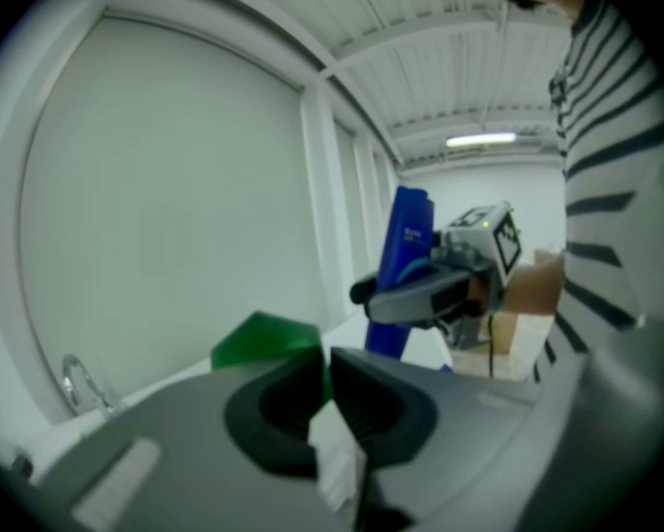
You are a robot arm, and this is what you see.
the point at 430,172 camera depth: 310 cm
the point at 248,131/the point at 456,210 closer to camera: the point at 248,131
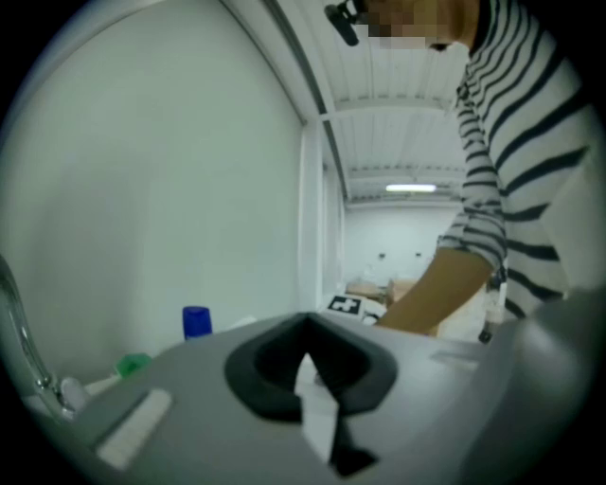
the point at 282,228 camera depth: 95 cm
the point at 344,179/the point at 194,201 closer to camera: the point at 194,201
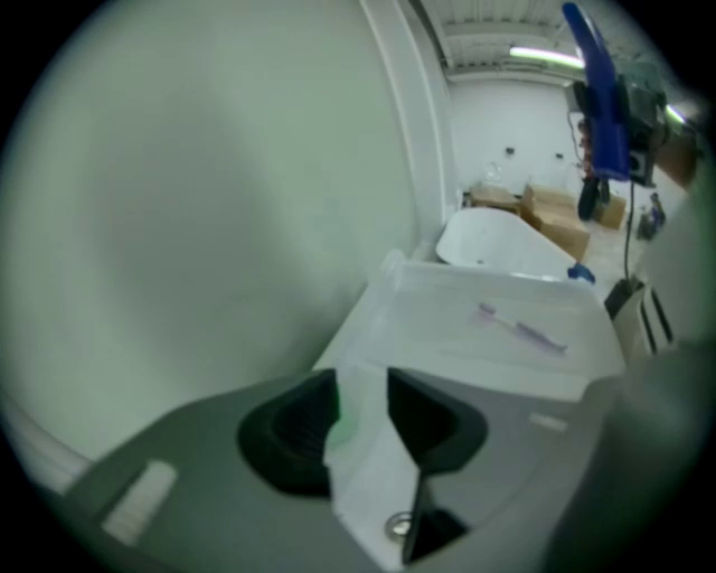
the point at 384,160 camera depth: 57 cm
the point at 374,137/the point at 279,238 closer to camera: the point at 279,238
